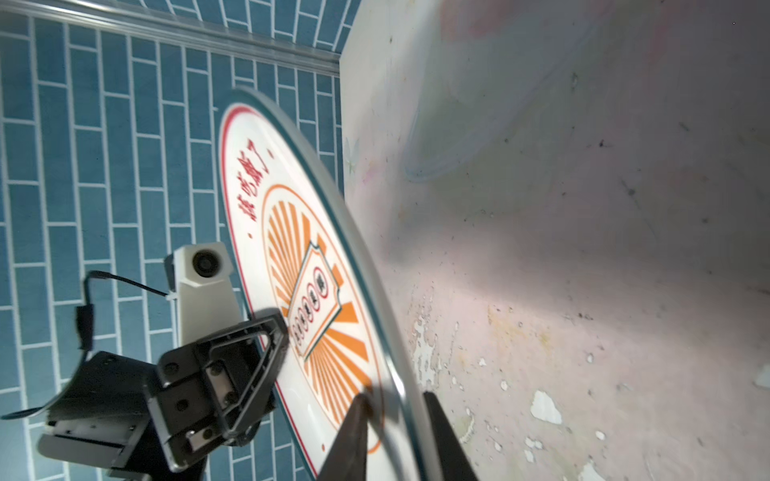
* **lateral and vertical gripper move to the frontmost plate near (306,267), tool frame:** left 0.037 meters and up 0.027 meters
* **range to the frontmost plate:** 0.122 meters
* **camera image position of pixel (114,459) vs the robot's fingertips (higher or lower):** lower
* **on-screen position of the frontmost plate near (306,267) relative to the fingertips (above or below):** above
